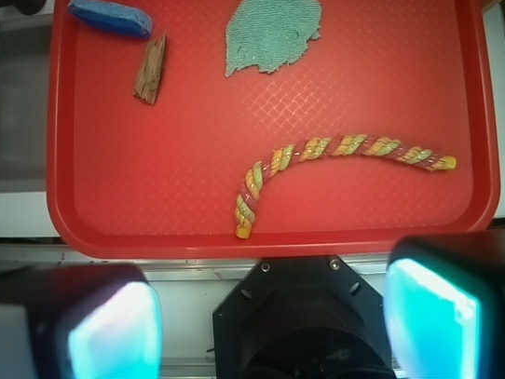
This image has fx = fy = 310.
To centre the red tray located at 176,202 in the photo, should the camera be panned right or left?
left

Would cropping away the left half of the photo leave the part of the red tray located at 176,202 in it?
no

